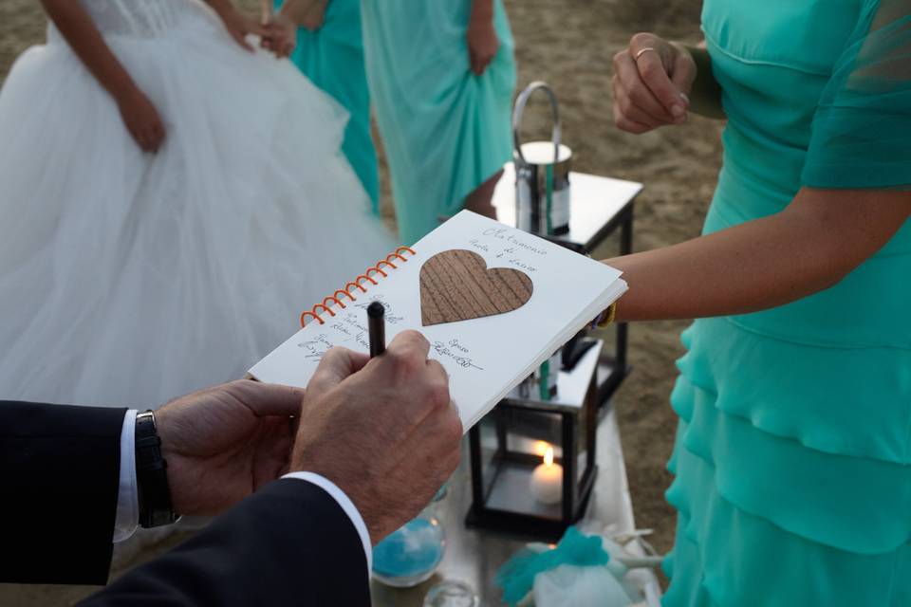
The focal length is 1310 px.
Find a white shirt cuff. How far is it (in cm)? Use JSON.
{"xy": [127, 483], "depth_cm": 90.1}
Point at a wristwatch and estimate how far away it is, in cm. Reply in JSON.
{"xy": [152, 475], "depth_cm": 90.4}
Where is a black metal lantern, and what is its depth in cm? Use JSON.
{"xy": [527, 452], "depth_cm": 143.3}
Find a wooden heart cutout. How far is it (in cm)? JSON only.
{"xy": [468, 288], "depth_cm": 89.1}
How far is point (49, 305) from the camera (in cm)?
154.8
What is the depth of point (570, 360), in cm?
135.2
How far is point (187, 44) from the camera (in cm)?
168.3
